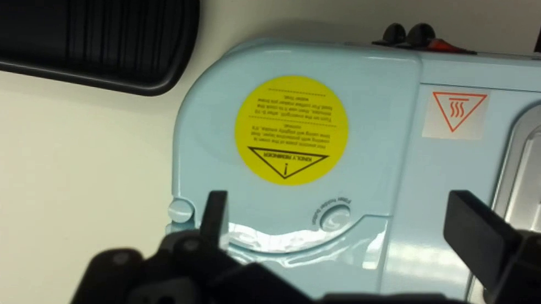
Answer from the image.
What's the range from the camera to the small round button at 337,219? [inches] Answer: Looks like 9.8 inches.
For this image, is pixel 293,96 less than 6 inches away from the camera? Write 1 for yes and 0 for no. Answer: 0
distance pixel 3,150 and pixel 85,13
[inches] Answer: It's about 7.3 inches.
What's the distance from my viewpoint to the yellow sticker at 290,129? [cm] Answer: Somewhere near 23.3 centimeters.
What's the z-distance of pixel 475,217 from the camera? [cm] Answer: That's 13.9 centimeters.
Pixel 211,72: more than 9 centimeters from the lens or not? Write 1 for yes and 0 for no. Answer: 1
